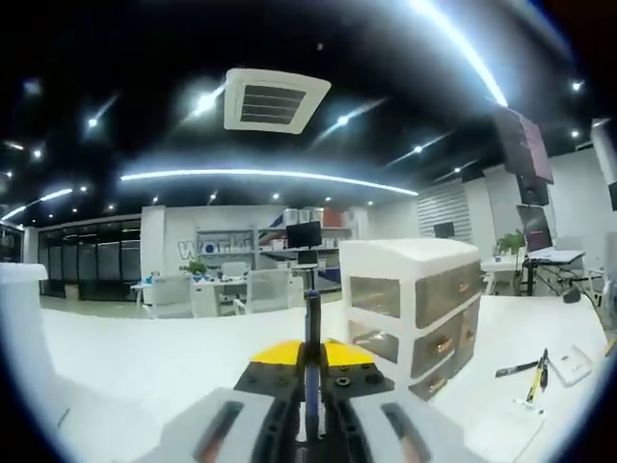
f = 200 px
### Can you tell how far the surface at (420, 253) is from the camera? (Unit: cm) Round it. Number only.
23

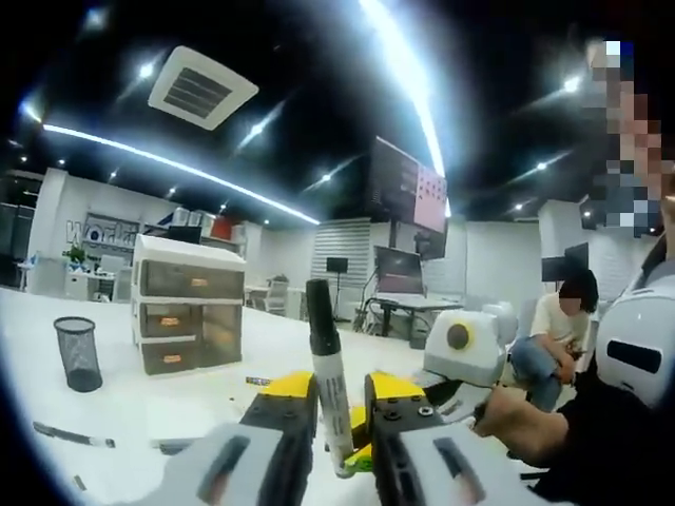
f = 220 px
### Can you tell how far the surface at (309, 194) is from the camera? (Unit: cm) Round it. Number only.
443

